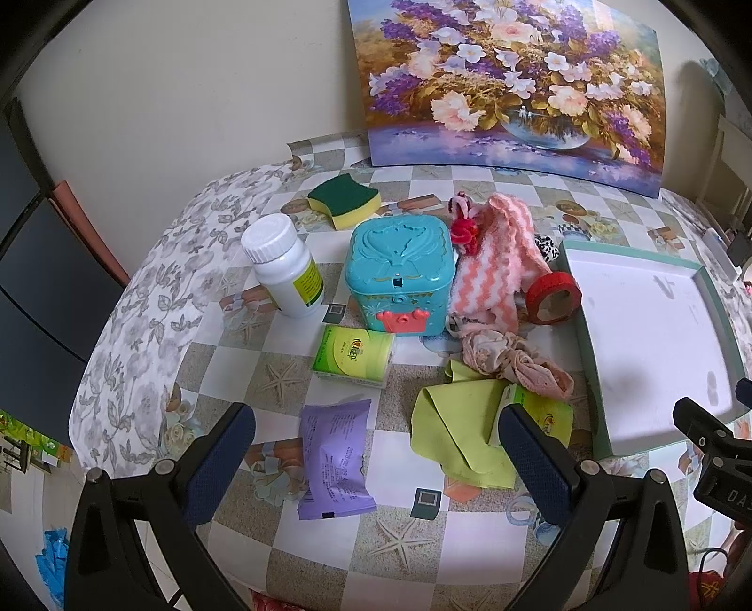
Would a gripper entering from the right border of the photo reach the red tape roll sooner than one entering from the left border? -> yes
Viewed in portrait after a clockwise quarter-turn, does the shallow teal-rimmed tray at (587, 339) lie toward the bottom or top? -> bottom
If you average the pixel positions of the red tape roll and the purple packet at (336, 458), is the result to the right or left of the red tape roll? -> left
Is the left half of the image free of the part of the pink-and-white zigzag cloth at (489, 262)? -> yes
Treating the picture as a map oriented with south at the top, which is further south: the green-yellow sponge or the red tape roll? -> the green-yellow sponge
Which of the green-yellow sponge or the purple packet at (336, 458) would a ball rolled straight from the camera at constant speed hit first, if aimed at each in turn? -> the purple packet
